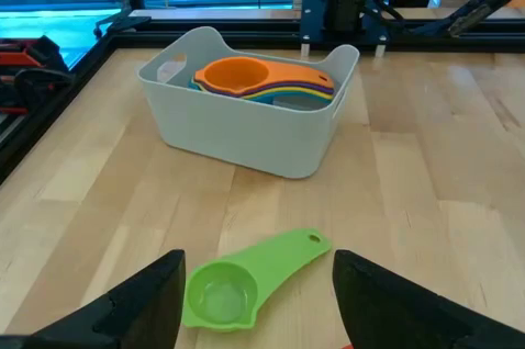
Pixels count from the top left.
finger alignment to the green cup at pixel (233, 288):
left 0.5 cm, down 9.2 cm
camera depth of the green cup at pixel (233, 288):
25.8 cm
